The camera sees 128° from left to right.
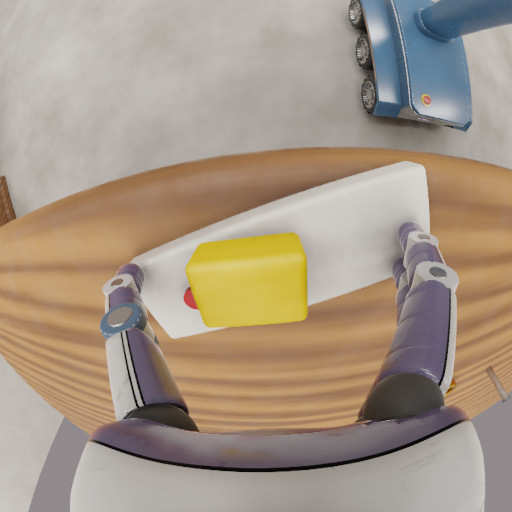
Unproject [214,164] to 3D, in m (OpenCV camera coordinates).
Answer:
(-0.025, -0.056, 0.130)

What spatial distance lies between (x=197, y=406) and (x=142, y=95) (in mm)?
1119

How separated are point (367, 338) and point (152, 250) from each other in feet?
0.65

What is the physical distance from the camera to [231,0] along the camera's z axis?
0.53 meters

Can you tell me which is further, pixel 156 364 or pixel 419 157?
pixel 419 157

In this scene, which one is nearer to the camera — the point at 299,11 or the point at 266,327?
the point at 266,327

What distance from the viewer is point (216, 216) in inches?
5.41

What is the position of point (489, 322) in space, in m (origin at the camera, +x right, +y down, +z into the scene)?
(0.328, 0.094, 0.191)

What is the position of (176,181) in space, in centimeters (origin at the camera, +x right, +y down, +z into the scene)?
(-4.9, -4.6, 13.0)

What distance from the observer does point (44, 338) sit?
0.23 metres

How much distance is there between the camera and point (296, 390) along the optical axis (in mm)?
233

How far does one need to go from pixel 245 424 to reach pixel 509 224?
1.432ft

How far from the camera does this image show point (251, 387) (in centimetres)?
23.0

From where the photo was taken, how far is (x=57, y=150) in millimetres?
831

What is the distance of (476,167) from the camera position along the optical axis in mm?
114

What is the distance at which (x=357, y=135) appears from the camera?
82.4 cm

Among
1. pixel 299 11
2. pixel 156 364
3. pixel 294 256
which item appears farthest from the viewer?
pixel 299 11

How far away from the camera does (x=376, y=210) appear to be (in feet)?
0.36

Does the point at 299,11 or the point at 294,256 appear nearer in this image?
the point at 294,256

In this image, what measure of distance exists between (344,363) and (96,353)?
0.963 ft

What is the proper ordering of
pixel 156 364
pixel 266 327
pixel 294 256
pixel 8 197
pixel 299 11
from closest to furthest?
pixel 156 364, pixel 294 256, pixel 266 327, pixel 299 11, pixel 8 197

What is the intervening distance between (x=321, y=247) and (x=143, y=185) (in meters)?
0.12

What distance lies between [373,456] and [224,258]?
0.290 feet
